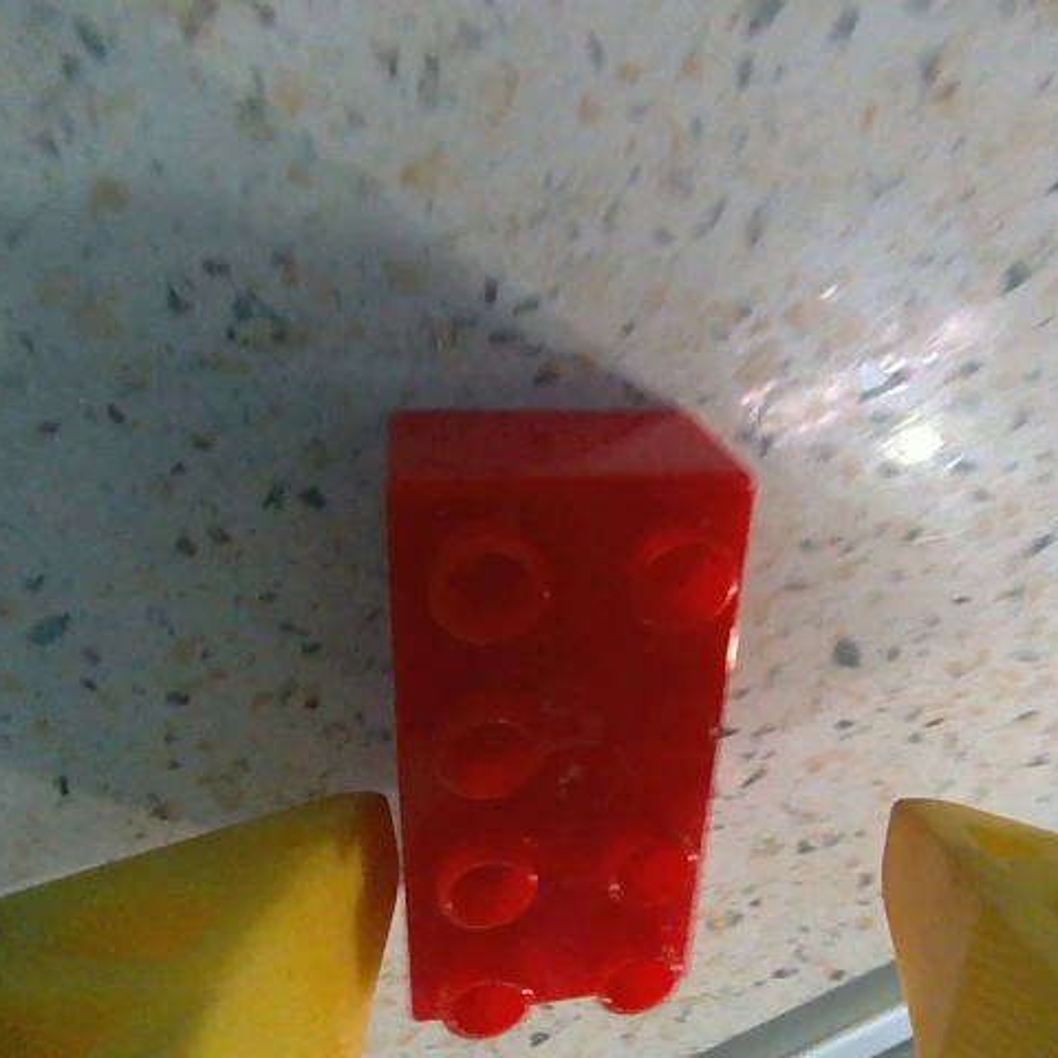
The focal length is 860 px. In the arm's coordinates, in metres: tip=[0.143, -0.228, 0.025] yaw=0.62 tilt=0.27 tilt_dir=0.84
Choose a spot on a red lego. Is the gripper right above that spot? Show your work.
Red lego: at (560, 728)
Going straight down, the gripper lands at: (637, 842)
Offset right in the picture: about -0.009 m
Offset up in the picture: about 0.020 m
Picture right, in the arm's axes = (cos(yaw), sin(yaw)) = (cos(0.62), sin(0.62)) = (0.814, 0.581)
Picture up, in the arm's axes = (-sin(yaw), cos(yaw)) = (-0.581, 0.814)
Move = offset right * picture right + offset up * picture up = -0.009 * (0.814, 0.581) + 0.020 * (-0.581, 0.814) = (-0.019, 0.011) m
Target = tip + move = (0.143, -0.228) + (-0.019, 0.011) = (0.124, -0.217) m
Length of the move = sqrt((-0.019)^2 + 0.011^2) = 0.022 m
Lined up (within 0.02 m)? 0.022 >= 0.02, so no
